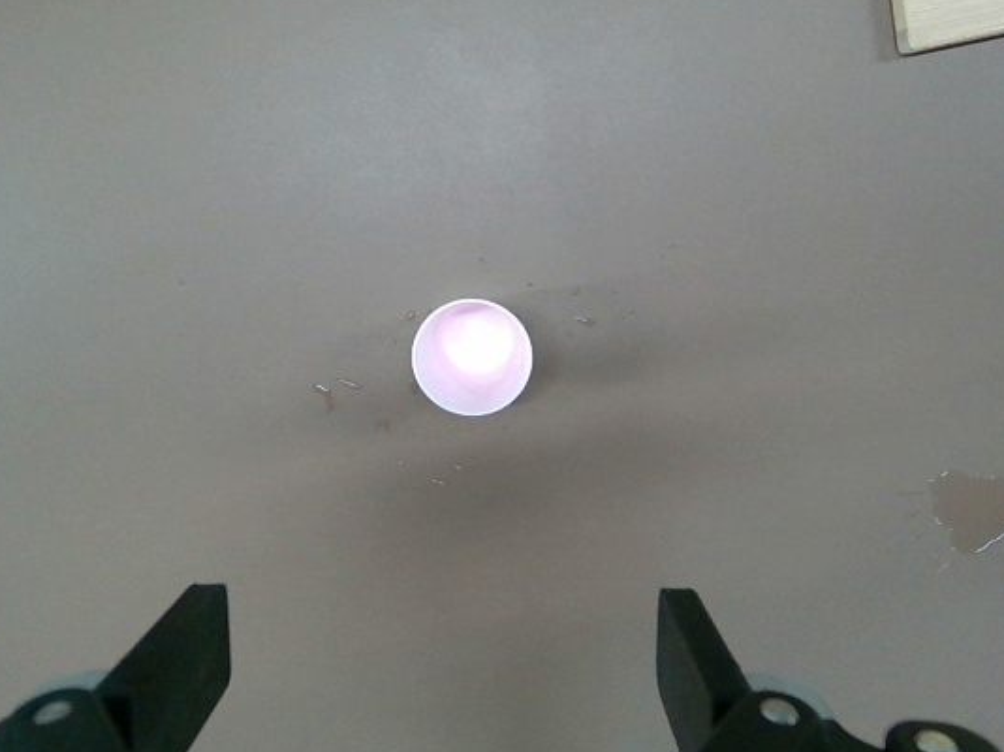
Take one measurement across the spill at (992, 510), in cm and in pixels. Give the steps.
Physical span ≈ 5.5 cm
Edges: (986, 547), (998, 480)
Apparent span = √((998 - 986)² + (547 - 480)²) = 68 px
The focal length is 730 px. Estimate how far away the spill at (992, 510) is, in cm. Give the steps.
Distance = focal length · physical span / apparent span = 730 · 5.5 / 68 = 59.0 cm
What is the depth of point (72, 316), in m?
0.552
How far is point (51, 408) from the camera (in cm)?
56.4
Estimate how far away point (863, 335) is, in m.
0.546
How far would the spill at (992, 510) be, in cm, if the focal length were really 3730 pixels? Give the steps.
Distance = focal length · physical span / apparent span = 3730 · 5.5 / 68 = 301.7 cm
